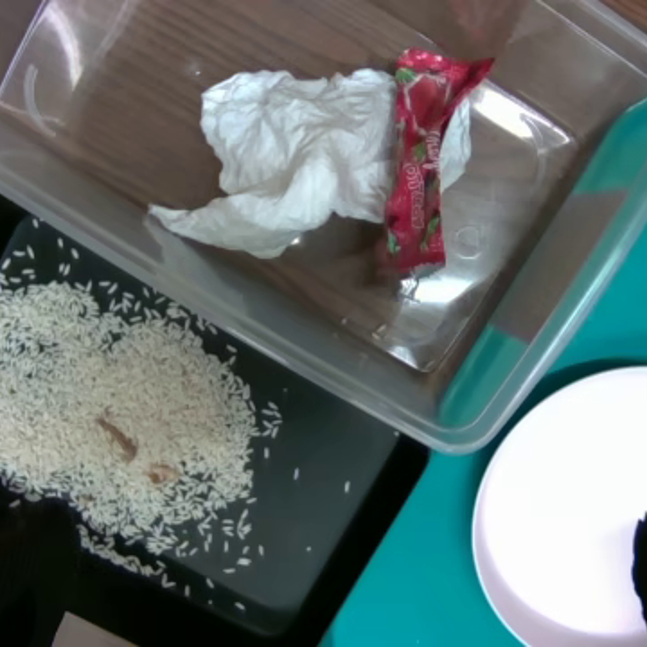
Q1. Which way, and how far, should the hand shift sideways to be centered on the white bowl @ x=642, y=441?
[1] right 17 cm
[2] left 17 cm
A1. [1]

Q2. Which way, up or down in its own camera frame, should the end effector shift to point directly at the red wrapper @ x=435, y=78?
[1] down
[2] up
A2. [2]

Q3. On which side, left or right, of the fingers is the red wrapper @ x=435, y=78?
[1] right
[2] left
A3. [1]

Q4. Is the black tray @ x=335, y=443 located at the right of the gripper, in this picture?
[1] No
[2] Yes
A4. [1]

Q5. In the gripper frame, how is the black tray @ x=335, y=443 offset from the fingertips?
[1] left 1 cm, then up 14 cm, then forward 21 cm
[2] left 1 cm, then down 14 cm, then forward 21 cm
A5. [2]

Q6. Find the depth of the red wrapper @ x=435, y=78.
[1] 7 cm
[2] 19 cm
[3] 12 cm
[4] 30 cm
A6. [4]

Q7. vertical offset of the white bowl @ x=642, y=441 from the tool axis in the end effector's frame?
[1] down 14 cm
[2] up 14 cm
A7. [1]

